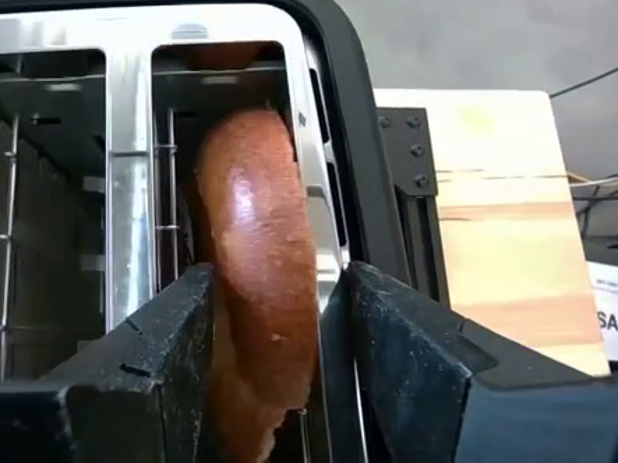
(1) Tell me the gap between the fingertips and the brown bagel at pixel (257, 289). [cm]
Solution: roughly 1.2 cm
